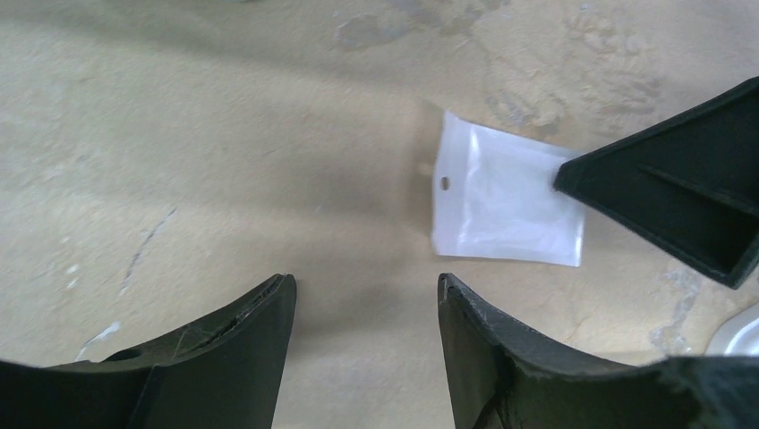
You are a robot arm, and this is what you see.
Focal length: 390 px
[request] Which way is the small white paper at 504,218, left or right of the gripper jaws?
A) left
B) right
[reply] B)
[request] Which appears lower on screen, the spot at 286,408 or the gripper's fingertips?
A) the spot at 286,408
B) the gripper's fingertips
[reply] A)
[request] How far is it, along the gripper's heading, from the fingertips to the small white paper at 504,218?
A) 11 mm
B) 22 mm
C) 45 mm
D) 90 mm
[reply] C)
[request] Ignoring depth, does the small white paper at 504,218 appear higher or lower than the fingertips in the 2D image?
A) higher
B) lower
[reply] A)
